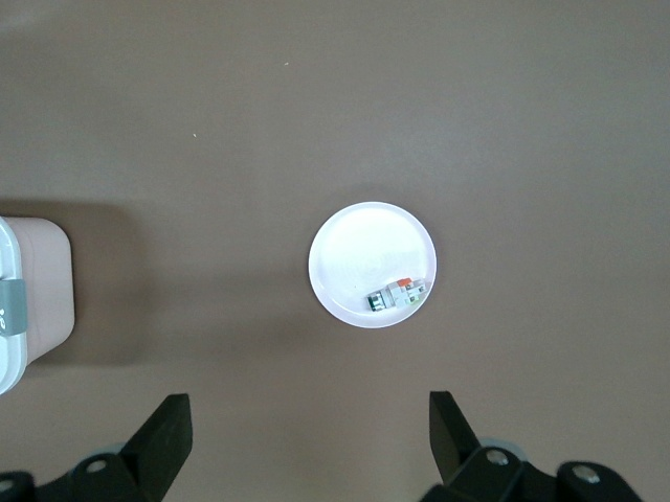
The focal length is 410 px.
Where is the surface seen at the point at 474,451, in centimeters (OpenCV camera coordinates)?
(3.8, 5.6, 11.2)

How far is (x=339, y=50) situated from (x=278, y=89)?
0.332ft

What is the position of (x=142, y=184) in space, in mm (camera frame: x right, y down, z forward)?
(-288, -101, 597)

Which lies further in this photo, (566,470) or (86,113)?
(86,113)

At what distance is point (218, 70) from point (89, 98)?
7.66 inches

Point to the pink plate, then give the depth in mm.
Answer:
(356, 246), 596 mm

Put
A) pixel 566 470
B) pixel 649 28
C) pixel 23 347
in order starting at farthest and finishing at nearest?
pixel 649 28
pixel 23 347
pixel 566 470

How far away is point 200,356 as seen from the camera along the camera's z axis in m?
0.625

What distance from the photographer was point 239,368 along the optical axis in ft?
2.053

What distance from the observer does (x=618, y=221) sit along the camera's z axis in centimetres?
58.6

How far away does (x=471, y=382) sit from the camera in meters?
0.620

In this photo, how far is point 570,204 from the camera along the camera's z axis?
58.6 centimetres

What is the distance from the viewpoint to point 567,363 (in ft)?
2.011

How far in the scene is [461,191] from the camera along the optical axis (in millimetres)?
587

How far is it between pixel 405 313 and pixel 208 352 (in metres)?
0.307

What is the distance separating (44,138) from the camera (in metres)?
0.592

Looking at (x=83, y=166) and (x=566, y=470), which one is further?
(x=83, y=166)

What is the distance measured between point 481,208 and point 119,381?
0.614 m
